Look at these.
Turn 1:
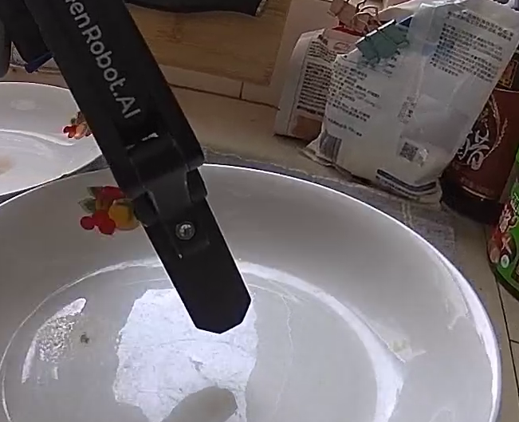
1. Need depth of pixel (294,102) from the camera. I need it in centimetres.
~45.6 centimeters
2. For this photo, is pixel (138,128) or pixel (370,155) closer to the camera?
Pixel (138,128)
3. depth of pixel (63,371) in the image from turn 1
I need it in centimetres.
~15.5 centimeters
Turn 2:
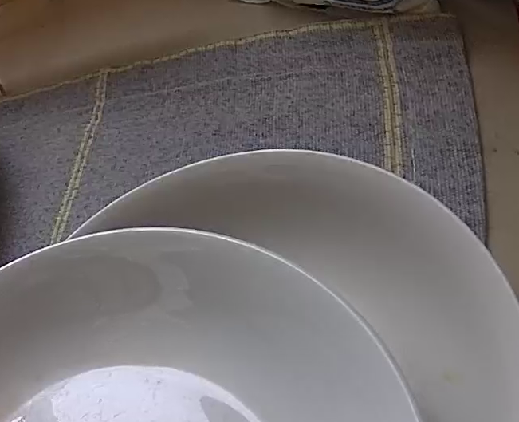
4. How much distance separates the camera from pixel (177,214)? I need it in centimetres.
~18.6 centimeters
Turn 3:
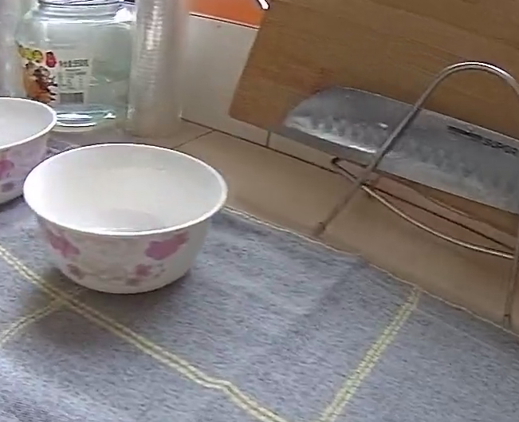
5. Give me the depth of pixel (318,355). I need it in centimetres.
~30.1 centimeters
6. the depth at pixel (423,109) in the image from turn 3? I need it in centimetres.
~37.2 centimeters
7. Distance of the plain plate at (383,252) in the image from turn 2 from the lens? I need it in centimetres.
~16.8 centimeters
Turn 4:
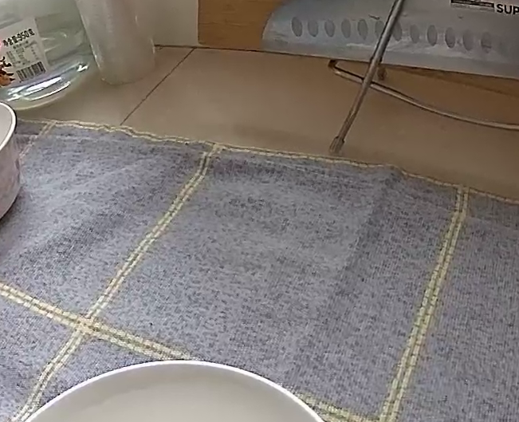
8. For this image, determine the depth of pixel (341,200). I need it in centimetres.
~32.9 centimeters
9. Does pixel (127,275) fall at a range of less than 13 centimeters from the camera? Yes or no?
No
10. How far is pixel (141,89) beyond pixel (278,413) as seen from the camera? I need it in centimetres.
~31.5 centimeters
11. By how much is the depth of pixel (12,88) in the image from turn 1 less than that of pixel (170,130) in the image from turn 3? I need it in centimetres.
13.8 centimeters
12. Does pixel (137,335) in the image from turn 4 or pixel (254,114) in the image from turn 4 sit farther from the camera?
Pixel (254,114) in the image from turn 4
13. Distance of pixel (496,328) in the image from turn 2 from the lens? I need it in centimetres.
~13.4 centimeters
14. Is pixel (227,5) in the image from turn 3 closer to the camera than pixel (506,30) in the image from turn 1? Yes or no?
No
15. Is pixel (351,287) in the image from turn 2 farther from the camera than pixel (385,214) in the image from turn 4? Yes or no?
No
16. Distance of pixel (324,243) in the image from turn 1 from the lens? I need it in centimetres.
~20.9 centimeters
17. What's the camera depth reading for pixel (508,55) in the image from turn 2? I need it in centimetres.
~22.5 centimeters
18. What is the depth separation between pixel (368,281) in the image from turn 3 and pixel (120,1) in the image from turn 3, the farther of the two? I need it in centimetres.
~14.5 centimeters
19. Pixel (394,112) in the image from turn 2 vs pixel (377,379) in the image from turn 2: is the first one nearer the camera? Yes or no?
No
